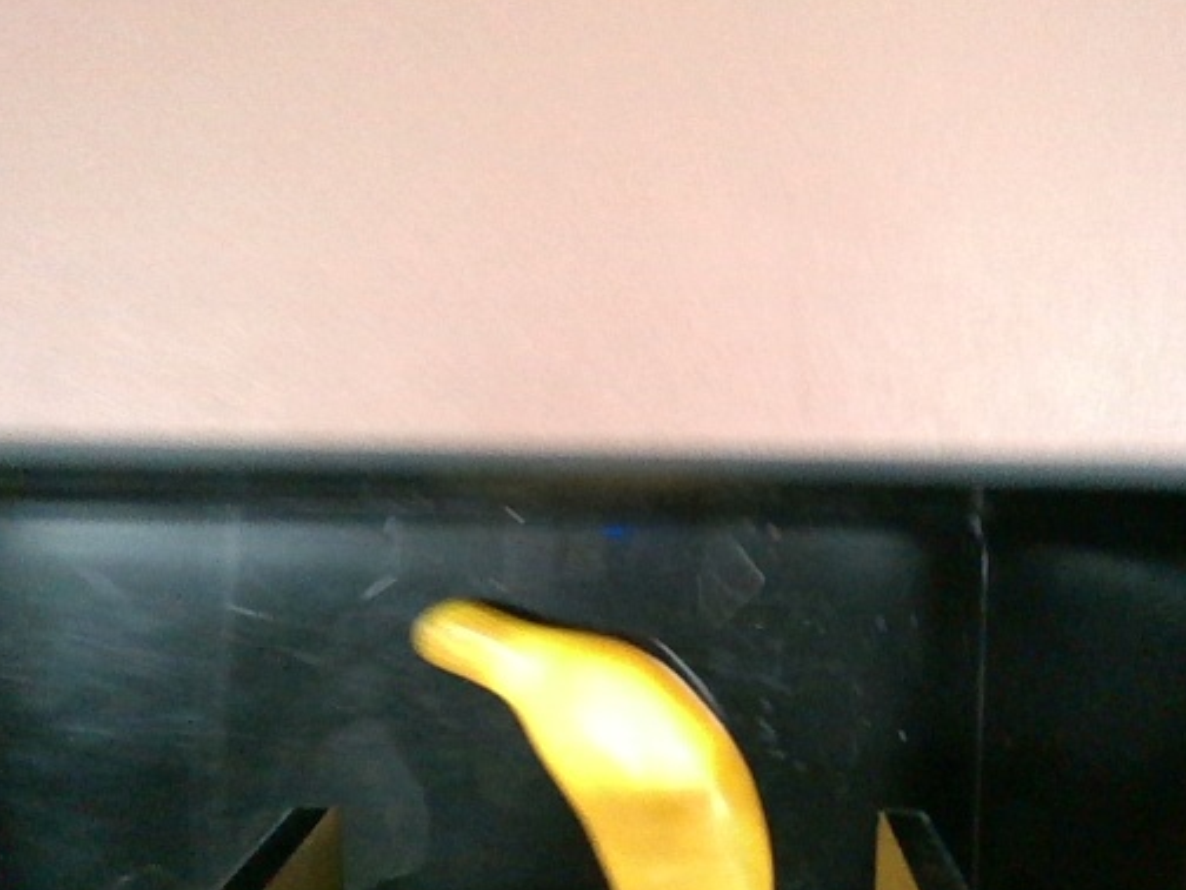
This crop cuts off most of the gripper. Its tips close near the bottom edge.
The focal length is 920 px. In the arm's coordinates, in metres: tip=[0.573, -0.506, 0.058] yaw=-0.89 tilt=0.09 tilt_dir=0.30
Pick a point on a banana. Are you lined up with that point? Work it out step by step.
Banana: at (645, 827)
Where the gripper would land: (613, 805)
Gap right in the picture ≈ 0.007 m
Gap up in the picture ≈ -0.004 m
Picture right, in the arm's axes = (cos(yaw), sin(yaw)) = (cos(-0.89), sin(-0.89)) = (0.629, -0.777)
Picture up, in the arm's axes = (-sin(yaw), cos(yaw)) = (0.777, 0.629)
Move = gap right × picture right + gap up × picture up = 0.007 × (0.629, -0.777) + (-0.004) × (0.777, 0.629) = (0.001, -0.008) m
Target = tip + move = (0.573, -0.506) + (0.001, -0.008) = (0.574, -0.514) m
Distance to move = √(0.001² + (-0.008)²) = 0.008 m
Lined up (within 0.02 m)? 0.008 < 0.02, so yes
